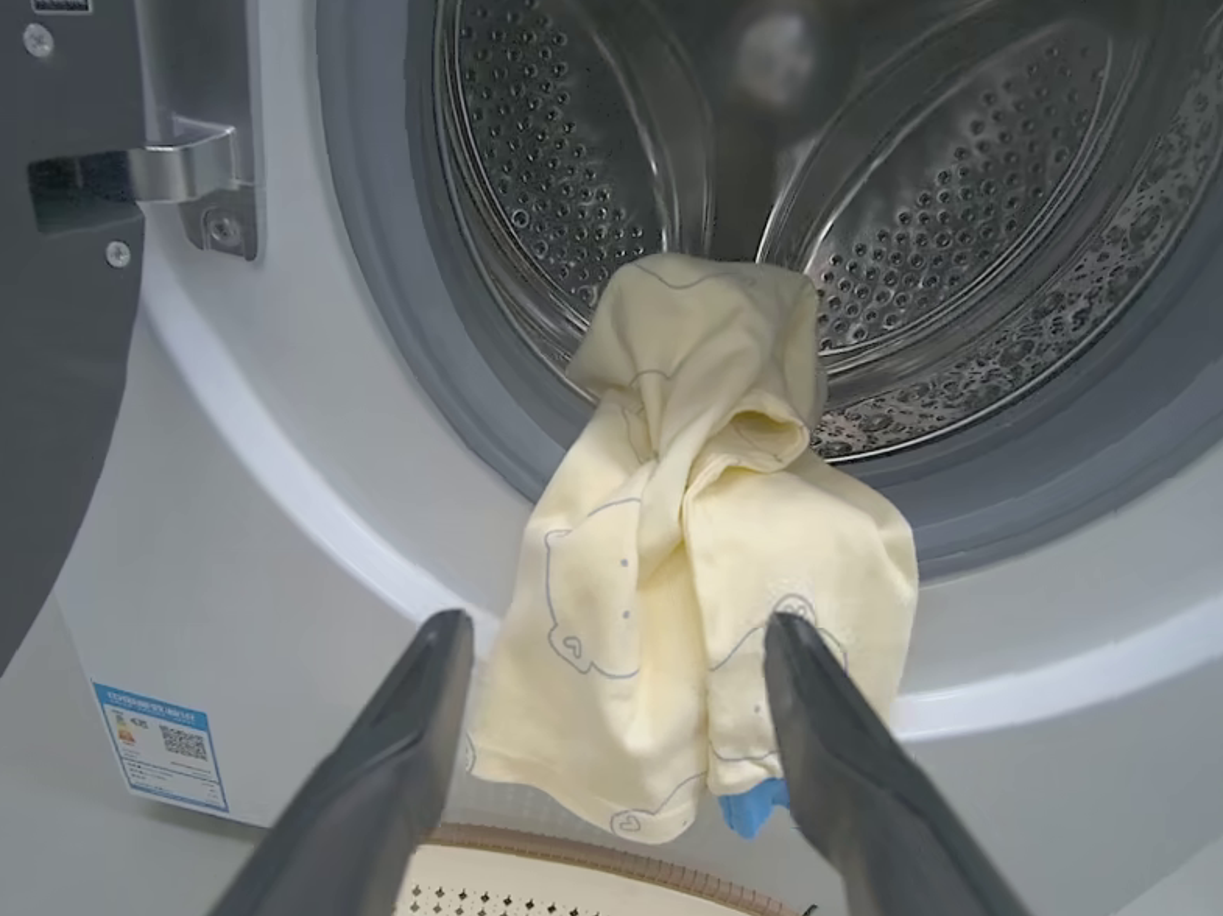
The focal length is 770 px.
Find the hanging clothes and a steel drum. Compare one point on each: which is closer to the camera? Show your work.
Hanging clothes: pixel (692, 555), depth ≈ 28.8 cm
Steel drum: pixel (991, 184), depth ≈ 53.2 cm
Depths: 28.8 < 53.2
Answer: hanging clothes
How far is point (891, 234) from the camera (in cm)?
55.3
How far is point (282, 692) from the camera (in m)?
0.386
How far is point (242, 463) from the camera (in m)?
0.298
